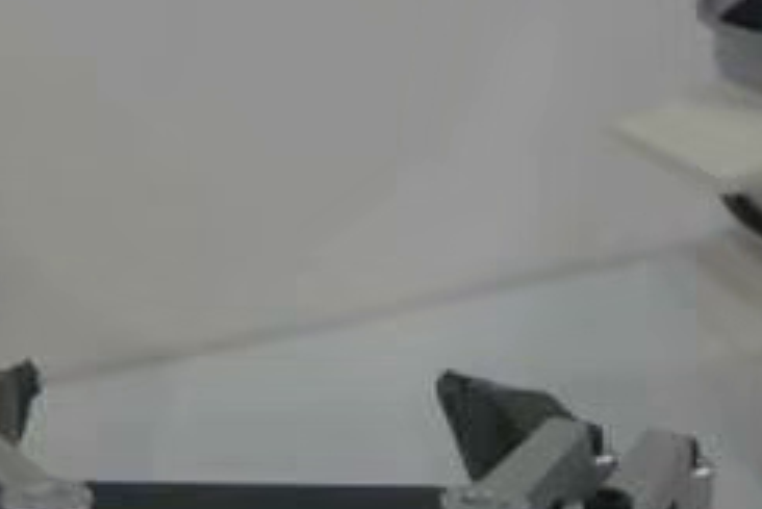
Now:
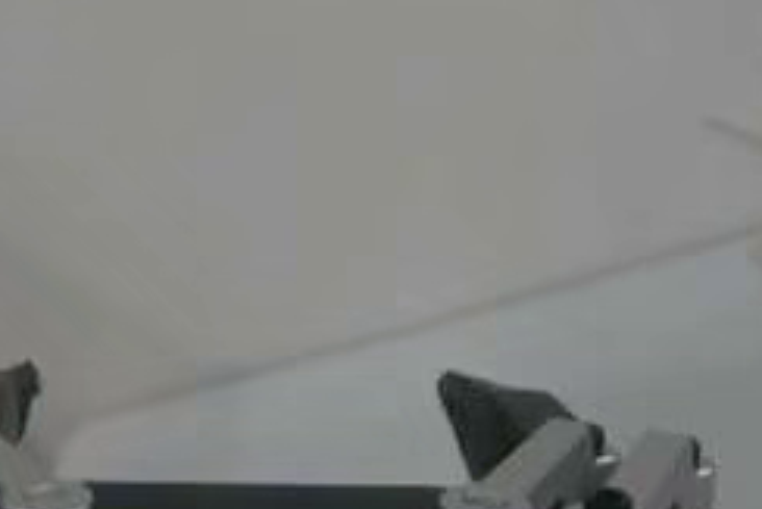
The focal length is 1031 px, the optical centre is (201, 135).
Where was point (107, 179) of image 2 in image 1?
[48, 157]
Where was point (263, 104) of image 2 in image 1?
[208, 92]
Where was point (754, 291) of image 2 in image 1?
[674, 306]
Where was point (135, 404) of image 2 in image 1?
[64, 382]
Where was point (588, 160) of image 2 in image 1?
[524, 168]
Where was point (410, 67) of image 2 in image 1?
[355, 64]
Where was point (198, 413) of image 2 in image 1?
[124, 395]
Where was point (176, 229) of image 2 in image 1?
[114, 211]
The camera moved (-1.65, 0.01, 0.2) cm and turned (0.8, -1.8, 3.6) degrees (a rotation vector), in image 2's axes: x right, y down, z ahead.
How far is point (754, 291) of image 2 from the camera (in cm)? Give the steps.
Match in image 1: (674, 306)
Lens distortion: small
Without the rotation = (674, 306) rotated by (-0.8, 1.8, -3.6) degrees = (725, 292)
Parallax in x = 725 - 754 = -29 px
Pixels from centre = 725 - 201 = 524 px
Depth = (focal length · move right - pixels from centre · move ahead) / parallax = (1031 · (-1.65) - 524 · 0.2) / (-29) = (-1701.15 - 104.8) / (-29) = -1805.95 / (-29) = 62.3 cm
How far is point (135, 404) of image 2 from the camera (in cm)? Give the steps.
Match in image 1: (64, 382)
Lens distortion: small
Without the rotation = (64, 382) rotated by (-0.8, 1.8, -3.6) degrees = (113, 404)
Parallax in x = 113 - 135 = -22 px
Pixels from centre = 113 - 201 = -88 px
Depth = (focal length · move right - pixels from centre · move ahead) / parallax = (1031 · (-1.65) - (-88) · 0.2) / (-22) = (-1701.15 - (-17.6)) / (-22) = -1683.55 / (-22) = 76.5 cm
